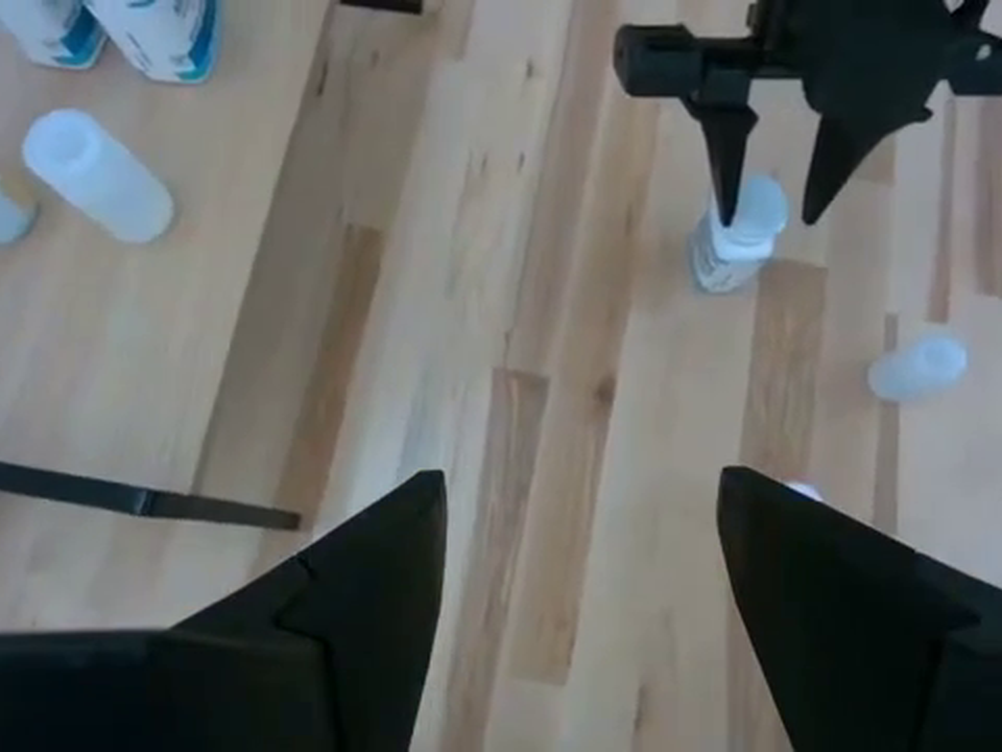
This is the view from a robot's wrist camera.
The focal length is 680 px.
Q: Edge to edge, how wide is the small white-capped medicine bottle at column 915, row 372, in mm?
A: 35 millimeters
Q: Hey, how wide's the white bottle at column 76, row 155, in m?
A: 0.030 meters
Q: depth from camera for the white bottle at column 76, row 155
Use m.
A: 0.265 meters
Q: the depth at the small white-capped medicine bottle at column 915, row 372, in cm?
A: 40.9 centimeters
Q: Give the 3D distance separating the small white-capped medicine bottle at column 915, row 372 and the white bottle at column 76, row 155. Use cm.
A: 44.9 centimeters
